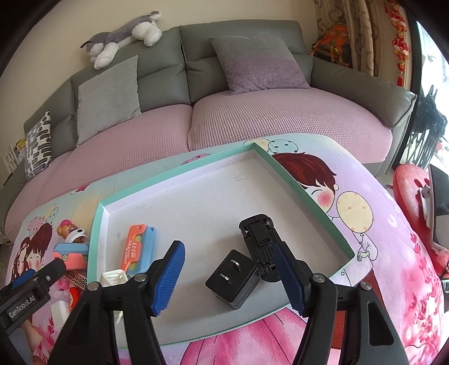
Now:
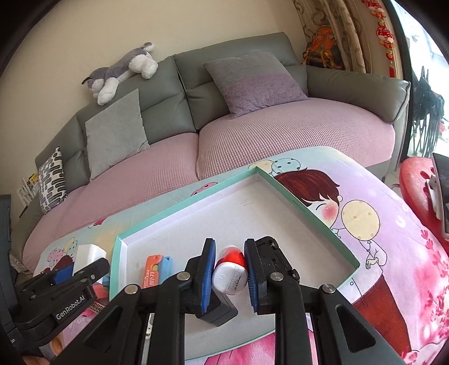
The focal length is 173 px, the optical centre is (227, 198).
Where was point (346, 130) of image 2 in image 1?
[345, 124]
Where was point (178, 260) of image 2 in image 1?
[163, 231]
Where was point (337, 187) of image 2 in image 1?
[334, 175]
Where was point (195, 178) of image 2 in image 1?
[185, 149]
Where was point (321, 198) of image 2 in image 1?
[317, 184]
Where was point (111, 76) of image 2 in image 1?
[112, 41]
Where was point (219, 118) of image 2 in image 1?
[217, 93]
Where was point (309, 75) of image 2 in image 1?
[315, 66]
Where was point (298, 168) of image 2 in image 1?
[295, 151]
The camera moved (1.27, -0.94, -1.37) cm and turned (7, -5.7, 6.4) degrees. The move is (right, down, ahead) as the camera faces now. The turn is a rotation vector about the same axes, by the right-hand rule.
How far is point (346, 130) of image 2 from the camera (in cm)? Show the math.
Match in image 1: (345, 124)
Lens distortion: too large to triangulate
Depth ≈ 41.4 cm
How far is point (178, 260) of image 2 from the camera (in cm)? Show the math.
Match in image 1: (163, 231)
Lens distortion: too large to triangulate
Depth ≈ 22.9 cm
